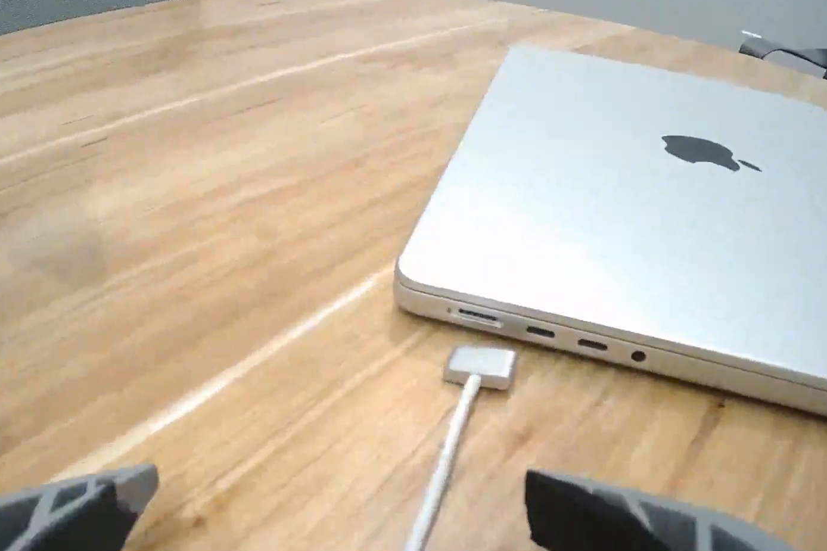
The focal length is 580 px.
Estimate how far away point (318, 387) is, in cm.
15.8
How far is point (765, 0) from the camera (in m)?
1.671
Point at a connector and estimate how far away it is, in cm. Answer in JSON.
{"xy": [469, 361], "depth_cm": 15.9}
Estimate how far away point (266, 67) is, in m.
0.397
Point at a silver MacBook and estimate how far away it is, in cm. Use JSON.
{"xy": [659, 221], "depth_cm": 20.1}
